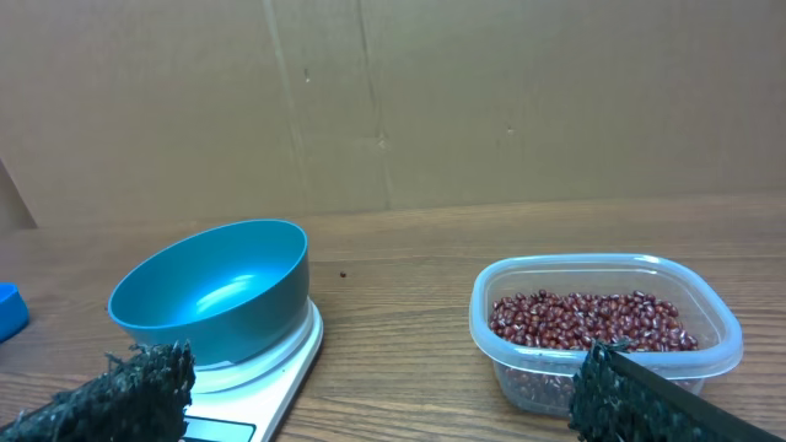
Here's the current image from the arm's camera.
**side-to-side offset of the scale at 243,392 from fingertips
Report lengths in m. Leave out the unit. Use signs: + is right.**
-0.116

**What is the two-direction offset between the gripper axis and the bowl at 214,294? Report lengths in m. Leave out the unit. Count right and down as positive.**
[-0.182, 0.168]

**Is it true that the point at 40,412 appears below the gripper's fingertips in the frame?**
yes

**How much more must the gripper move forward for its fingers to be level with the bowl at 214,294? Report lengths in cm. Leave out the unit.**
26.5

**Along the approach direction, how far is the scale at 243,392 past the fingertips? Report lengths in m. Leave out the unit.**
0.155

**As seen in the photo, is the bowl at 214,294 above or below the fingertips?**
above

